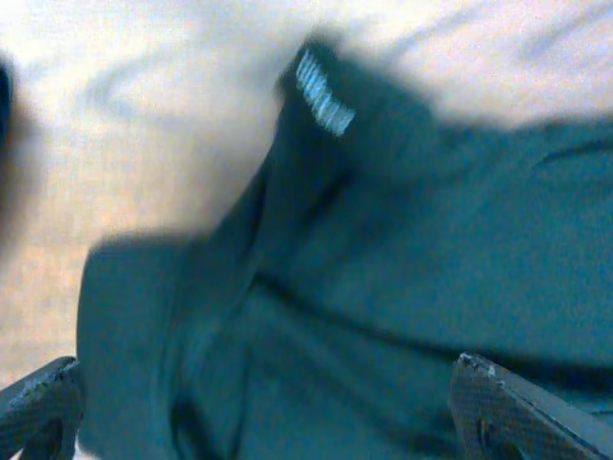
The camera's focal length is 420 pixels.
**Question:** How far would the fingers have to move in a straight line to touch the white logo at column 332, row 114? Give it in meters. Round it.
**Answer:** 0.19 m

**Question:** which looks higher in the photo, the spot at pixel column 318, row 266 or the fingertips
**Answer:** the spot at pixel column 318, row 266

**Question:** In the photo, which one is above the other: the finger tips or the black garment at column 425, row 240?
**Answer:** the black garment at column 425, row 240

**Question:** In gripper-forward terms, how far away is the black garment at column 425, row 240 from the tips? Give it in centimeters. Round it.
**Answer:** 16 cm

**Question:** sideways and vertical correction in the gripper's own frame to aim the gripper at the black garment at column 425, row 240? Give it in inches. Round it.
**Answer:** 4 in right, 2 in down

